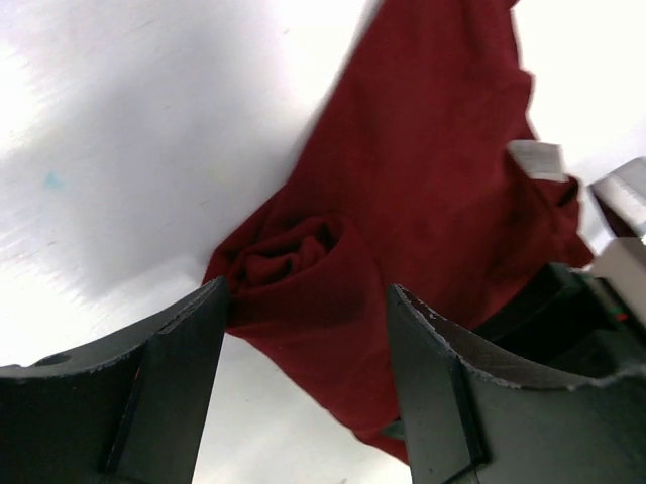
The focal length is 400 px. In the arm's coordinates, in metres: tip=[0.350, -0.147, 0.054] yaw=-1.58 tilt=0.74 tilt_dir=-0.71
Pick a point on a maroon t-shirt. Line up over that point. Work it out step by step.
Maroon t-shirt: pixel (407, 192)
Going straight down, the gripper lands at: (295, 282)
Error right in the image ≈ 0.080 m
Error up in the image ≈ 0.023 m
Image right, in the arm's axes = (cos(yaw), sin(yaw)) = (cos(-1.58), sin(-1.58)) = (-0.009, -1.000)
Image up, in the arm's axes = (-sin(yaw), cos(yaw)) = (1.000, -0.009)
Move = error right · image right + error up · image up = 0.080 · (-0.009, -1.000) + 0.023 · (1.000, -0.009) = (0.022, -0.080) m
New position = tip + move = (0.350, -0.147) + (0.022, -0.080) = (0.372, -0.227) m
Length of the move = √(0.022² + (-0.080)²) = 0.083 m
Lined up before moving (within 0.02 m)? 0.083 ≥ 0.02, so no
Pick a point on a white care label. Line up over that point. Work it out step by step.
White care label: pixel (539, 158)
Going straight down, the gripper lands at: (295, 282)
Error right in the image ≈ 0.176 m
Error up in the image ≈ 0.037 m
Image right, in the arm's axes = (cos(yaw), sin(yaw)) = (cos(-1.58), sin(-1.58)) = (-0.009, -1.000)
Image up, in the arm's axes = (-sin(yaw), cos(yaw)) = (1.000, -0.009)
Move = error right · image right + error up · image up = 0.176 · (-0.009, -1.000) + 0.037 · (1.000, -0.009) = (0.035, -0.176) m
New position = tip + move = (0.350, -0.147) + (0.035, -0.176) = (0.385, -0.323) m
Length of the move = √(0.035² + (-0.176)²) = 0.179 m
Lined up before moving (within 0.02 m)? 0.179 ≥ 0.02, so no
